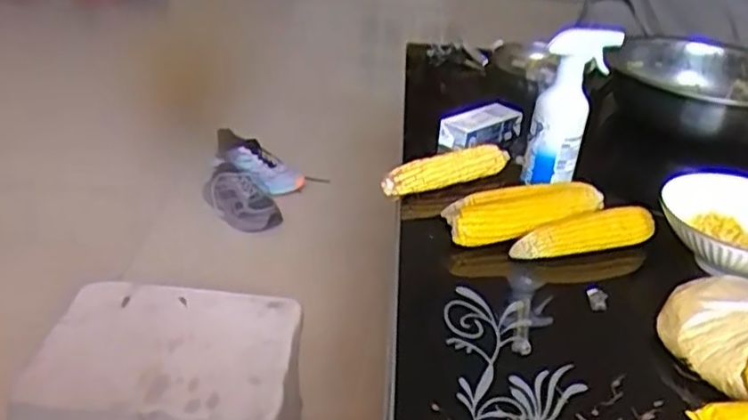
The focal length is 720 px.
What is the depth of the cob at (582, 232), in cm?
83.3
